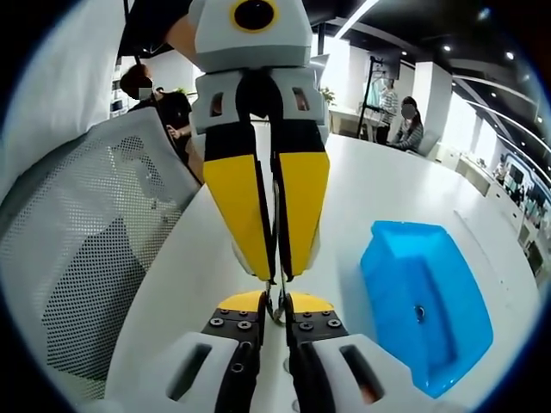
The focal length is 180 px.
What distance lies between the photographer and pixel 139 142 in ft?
0.594

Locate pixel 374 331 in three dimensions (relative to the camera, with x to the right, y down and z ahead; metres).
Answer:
(0.086, 0.106, 0.116)

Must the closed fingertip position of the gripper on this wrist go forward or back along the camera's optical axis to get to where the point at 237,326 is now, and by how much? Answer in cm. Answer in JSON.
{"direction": "back", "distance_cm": 5.8}

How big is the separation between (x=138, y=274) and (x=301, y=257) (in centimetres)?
20.0

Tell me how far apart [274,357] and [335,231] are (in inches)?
6.33

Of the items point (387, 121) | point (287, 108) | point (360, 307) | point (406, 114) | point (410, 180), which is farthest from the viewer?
point (387, 121)

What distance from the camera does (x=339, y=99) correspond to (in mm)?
3225

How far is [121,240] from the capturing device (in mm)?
150

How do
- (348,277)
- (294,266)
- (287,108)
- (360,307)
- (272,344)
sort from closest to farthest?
(294,266)
(287,108)
(272,344)
(360,307)
(348,277)

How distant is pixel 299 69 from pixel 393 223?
15.9 cm

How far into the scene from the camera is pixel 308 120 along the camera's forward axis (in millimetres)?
79

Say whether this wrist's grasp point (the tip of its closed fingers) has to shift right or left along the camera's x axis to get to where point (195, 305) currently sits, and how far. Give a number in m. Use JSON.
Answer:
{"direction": "left", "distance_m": 0.073}

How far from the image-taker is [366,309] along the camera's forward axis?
13.5 cm

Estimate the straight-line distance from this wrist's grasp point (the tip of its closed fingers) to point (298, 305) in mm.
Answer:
37

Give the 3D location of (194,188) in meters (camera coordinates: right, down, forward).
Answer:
(-0.132, -0.037, 0.269)

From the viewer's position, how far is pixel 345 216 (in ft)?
0.797

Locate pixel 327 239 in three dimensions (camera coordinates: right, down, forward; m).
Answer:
(0.060, 0.034, 0.205)

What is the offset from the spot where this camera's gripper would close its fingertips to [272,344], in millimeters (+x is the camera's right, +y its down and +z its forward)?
(-7, 39, -15)

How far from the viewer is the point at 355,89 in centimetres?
303.7

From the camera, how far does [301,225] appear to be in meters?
0.063

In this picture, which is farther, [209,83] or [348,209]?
[348,209]

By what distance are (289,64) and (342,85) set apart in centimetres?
418.0

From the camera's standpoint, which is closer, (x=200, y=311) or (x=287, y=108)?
(x=287, y=108)

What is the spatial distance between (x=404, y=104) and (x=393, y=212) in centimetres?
209.6

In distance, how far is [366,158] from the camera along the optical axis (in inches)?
18.25

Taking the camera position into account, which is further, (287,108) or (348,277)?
(348,277)

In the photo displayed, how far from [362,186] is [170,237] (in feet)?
1.083
